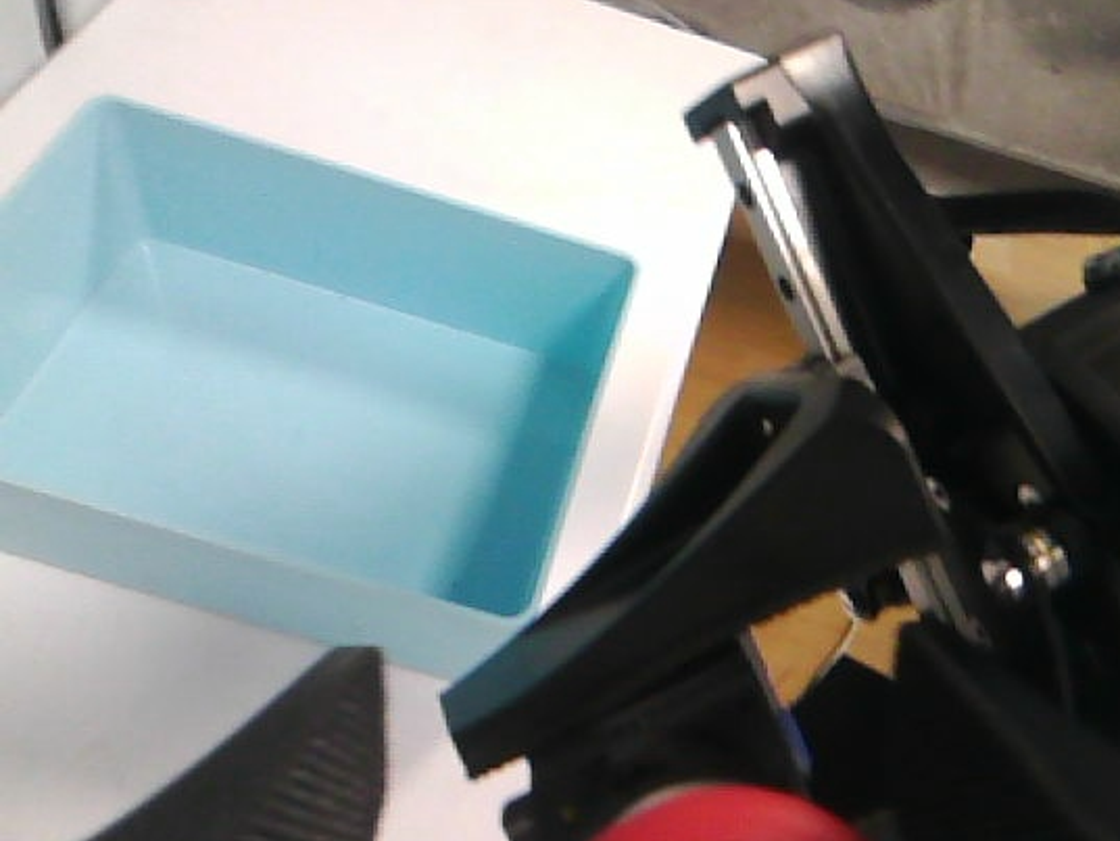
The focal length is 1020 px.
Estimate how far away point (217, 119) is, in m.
0.707
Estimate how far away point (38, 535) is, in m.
0.490
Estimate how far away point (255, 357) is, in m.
0.605
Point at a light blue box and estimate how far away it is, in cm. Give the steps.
Location: (299, 385)
Endpoints: (209, 607), (337, 169)
Apparent span = √((337 - 209)² + (607 - 169)²) = 456 px
Actual span ≈ 25.1 cm
Depth = focal length · actual span / apparent span = 1020 · 25.1 / 456 = 56.1 cm
